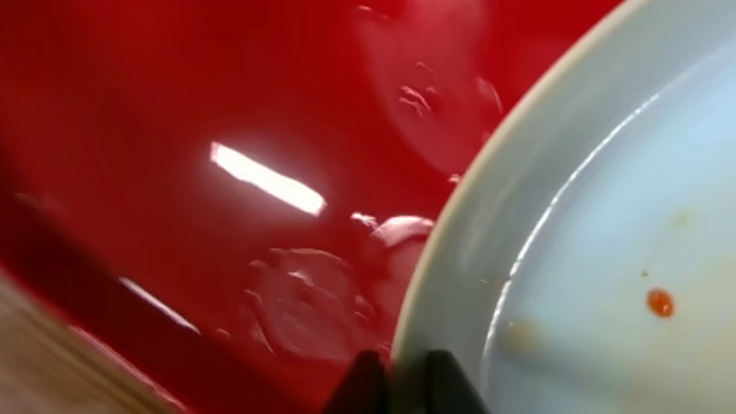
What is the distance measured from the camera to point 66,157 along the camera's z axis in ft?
0.529

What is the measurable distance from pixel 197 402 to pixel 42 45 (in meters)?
0.102

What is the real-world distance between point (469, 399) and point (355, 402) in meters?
0.015

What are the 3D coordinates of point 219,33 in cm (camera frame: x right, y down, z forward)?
(-3.2, -3.7, 12.0)

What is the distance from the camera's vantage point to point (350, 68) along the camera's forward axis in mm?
109

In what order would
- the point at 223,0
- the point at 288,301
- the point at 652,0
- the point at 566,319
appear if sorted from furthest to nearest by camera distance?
1. the point at 288,301
2. the point at 223,0
3. the point at 566,319
4. the point at 652,0

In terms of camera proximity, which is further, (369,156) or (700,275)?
(369,156)

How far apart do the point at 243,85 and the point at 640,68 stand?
0.080 m

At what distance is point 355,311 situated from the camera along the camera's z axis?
5.13 inches

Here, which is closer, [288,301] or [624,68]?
[624,68]

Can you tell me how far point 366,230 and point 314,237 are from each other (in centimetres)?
1.4

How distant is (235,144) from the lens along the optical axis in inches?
5.10

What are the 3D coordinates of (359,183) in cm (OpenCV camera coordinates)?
(-0.2, -0.5, 11.7)

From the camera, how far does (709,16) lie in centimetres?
7.2

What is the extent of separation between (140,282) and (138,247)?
0.45 inches

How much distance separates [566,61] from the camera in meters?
0.082

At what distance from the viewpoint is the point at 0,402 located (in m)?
0.245

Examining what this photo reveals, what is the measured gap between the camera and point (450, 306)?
0.099 meters

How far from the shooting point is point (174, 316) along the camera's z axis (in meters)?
0.162

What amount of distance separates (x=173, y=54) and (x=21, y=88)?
0.060 m

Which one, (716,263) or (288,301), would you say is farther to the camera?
(288,301)

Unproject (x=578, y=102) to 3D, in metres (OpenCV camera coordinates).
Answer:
(0.032, -0.016, 0.083)

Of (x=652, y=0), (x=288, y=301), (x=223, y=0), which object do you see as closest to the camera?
(x=652, y=0)
